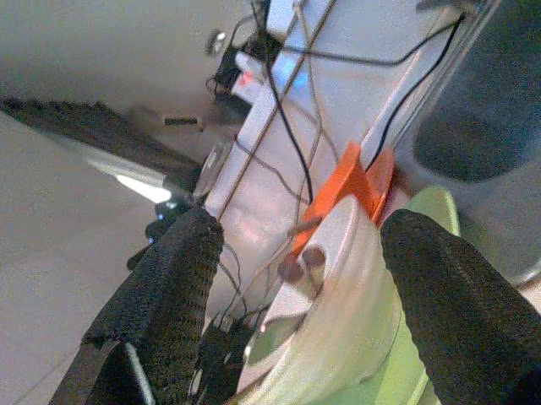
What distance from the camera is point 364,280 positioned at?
0.647 ft

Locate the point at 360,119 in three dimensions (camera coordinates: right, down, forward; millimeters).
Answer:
(147, -141, 576)

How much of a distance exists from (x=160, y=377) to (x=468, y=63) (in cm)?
52.7

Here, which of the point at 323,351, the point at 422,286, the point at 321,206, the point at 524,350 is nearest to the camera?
the point at 524,350

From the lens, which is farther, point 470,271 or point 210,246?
point 210,246

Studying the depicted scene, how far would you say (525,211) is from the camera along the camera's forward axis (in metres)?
0.162

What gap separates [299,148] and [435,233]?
0.522 meters

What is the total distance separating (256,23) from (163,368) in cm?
66.6

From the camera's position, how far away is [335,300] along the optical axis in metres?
0.179

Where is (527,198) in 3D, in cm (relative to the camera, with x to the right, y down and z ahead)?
(12.5, -0.2, 16.6)

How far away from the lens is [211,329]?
64.2 centimetres

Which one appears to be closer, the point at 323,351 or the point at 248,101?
the point at 323,351

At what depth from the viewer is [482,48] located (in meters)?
0.445

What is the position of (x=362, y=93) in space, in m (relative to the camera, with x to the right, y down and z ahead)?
(0.147, -0.182, 0.565)

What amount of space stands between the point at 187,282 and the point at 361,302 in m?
0.140

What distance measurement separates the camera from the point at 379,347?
0.644 feet

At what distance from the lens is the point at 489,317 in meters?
0.061

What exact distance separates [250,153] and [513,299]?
567 mm

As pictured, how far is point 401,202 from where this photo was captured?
362 millimetres

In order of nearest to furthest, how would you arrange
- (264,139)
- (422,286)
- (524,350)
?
1. (524,350)
2. (422,286)
3. (264,139)

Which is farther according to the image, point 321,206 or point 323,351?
point 321,206

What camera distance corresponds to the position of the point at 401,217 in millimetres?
94

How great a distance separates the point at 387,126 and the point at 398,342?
0.440 metres
